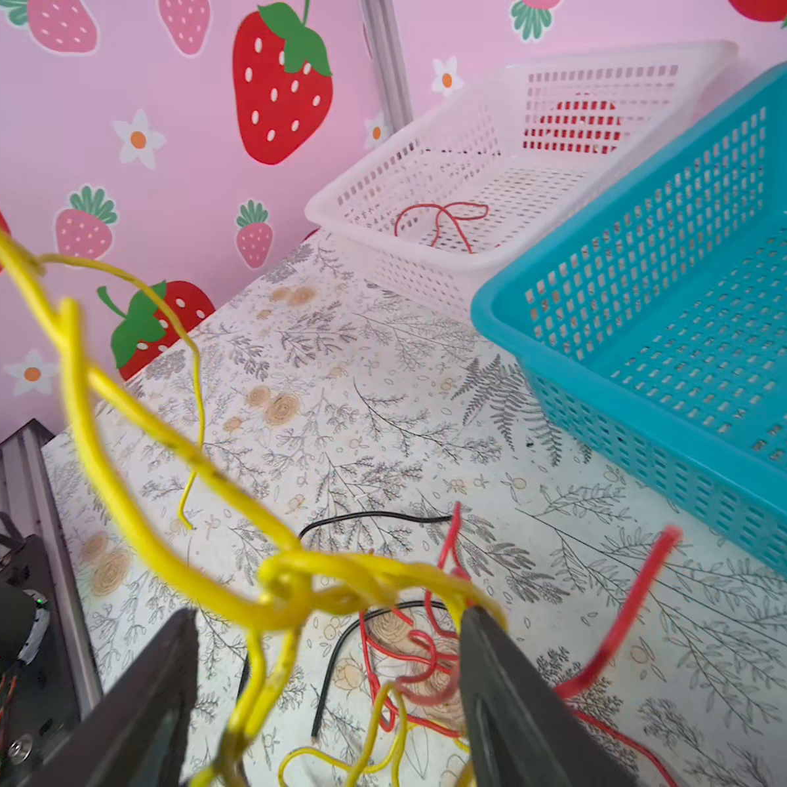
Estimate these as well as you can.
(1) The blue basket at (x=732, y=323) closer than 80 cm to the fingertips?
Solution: yes
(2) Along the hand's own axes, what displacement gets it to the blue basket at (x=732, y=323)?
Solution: right by 30.1 cm / down by 2.2 cm / forward by 24.5 cm
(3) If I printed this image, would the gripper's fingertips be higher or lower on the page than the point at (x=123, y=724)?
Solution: higher
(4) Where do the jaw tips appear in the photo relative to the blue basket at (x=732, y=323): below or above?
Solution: below
